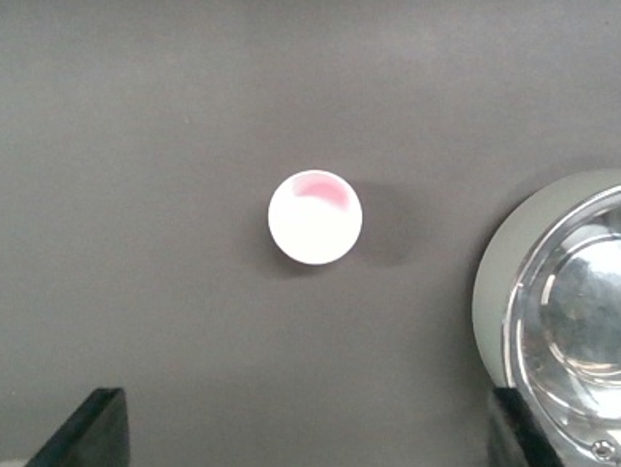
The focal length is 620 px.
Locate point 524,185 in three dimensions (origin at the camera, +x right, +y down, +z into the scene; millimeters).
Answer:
(201, -46, 567)

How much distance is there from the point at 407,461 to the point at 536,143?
329 millimetres

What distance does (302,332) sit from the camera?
600mm

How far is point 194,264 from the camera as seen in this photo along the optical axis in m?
0.600

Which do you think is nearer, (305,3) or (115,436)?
(115,436)

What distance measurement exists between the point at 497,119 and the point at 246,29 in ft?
0.821

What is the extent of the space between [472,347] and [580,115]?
24.1cm

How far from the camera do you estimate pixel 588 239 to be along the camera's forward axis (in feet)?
1.706

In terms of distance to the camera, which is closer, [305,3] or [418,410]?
[305,3]

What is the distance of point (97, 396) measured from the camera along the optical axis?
0.152 metres

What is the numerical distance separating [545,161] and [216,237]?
319 mm

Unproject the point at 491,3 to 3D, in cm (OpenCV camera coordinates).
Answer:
(16.8, -21.3, 54.9)

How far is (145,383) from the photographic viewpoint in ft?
2.026

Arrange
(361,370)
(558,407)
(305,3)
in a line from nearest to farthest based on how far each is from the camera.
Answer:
(558,407) < (305,3) < (361,370)

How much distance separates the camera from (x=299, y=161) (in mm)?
581

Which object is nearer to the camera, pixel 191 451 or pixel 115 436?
pixel 115 436

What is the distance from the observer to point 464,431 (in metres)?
0.599

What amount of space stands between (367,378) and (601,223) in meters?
0.258

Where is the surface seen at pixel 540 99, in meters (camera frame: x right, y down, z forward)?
(0.214, -0.125, 0.556)

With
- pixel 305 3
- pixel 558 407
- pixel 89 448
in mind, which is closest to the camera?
pixel 89 448

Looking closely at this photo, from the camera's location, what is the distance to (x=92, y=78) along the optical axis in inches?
23.09

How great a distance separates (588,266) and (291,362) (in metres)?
0.288

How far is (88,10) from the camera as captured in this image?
1.900ft
